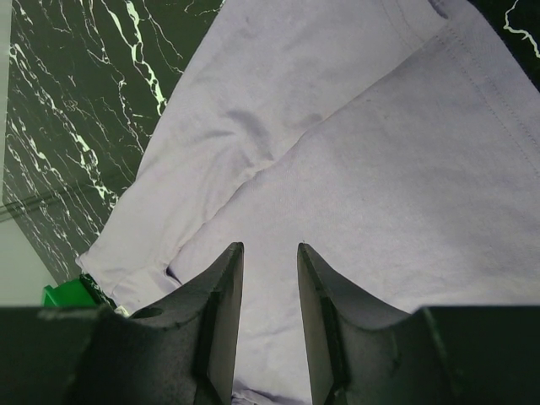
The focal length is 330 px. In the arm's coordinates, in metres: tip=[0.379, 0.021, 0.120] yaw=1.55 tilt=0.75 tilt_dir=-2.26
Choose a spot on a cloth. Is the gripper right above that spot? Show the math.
Cloth: at (409, 183)
Going straight down, the gripper lands at: (363, 181)
Offset right in the image ≈ 0.030 m
Offset up in the image ≈ 0.005 m
Image right, in the arm's axes = (cos(yaw), sin(yaw)) = (cos(1.55), sin(1.55)) = (0.021, 1.000)
Image up, in the arm's axes = (-sin(yaw), cos(yaw)) = (-1.000, 0.021)
Move = offset right * image right + offset up * image up = 0.030 * (0.021, 1.000) + 0.005 * (-1.000, 0.021) = (-0.004, 0.030) m
Target = tip + move = (0.379, 0.021) + (-0.004, 0.030) = (0.375, 0.051) m
Distance to move = sqrt((-0.004)^2 + 0.030^2) = 0.030 m
Lined up (within 0.02 m)? 0.030 >= 0.02, so no
